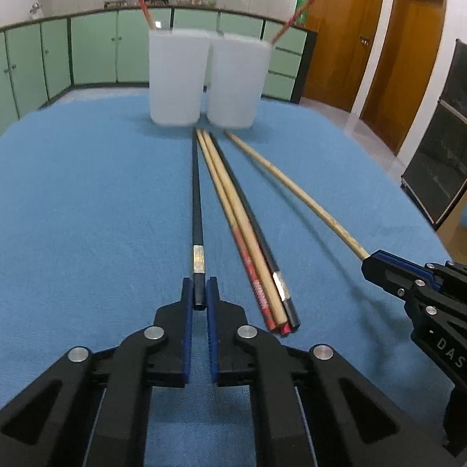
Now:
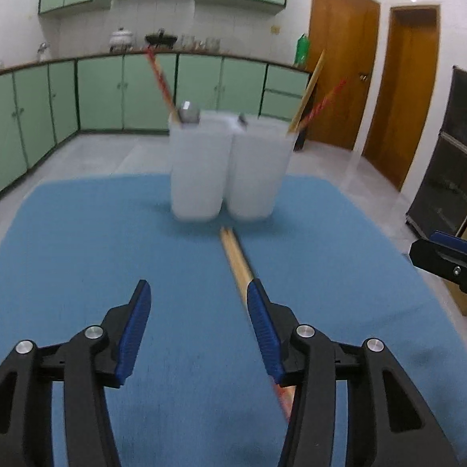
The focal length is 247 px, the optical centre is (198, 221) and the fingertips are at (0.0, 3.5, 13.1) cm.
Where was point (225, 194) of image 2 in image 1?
[203, 102]
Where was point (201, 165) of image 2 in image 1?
[177, 69]
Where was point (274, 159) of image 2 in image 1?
[251, 64]
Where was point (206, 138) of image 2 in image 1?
[180, 41]
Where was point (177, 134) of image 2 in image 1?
[152, 38]
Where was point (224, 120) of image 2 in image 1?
[201, 30]
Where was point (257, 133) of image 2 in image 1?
[232, 38]
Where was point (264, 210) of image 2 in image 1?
[244, 120]
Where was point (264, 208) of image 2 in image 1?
[244, 119]
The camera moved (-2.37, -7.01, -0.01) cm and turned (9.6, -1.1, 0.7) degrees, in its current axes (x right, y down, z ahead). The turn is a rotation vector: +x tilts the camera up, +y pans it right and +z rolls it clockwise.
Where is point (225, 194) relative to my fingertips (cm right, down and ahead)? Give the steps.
In image 1: (203, 102)
Lens distortion: too large to triangulate
Depth by eye ≈ 32.6 cm
Right of the camera = (x - centre x) * depth / focal length = (225 - 198) * 32.6 / 247 = 3.6 cm
Down from the camera = (y - centre y) * depth / focal length = (194 - 221) * 32.6 / 247 = -3.6 cm
Offset = (right, down, depth) - fingertips = (3.6, -3.6, 32.6) - (0.0, 3.5, 13.1) = (3.6, -7.1, 19.5) cm
Would the fingertips close on that exact spot? no
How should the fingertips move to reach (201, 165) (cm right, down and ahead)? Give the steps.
In image 1: (177, 69)
Lens distortion: too large to triangulate
Depth by eye ≈ 26.6 cm
Right of the camera ≈ 0.3 cm
Down from the camera ≈ -6.2 cm
Offset = (right, down, depth) - fingertips = (0.3, -6.2, 26.6) - (0.0, 3.5, 13.1) = (0.3, -9.7, 13.5) cm
Would the fingertips close on that exact spot? no
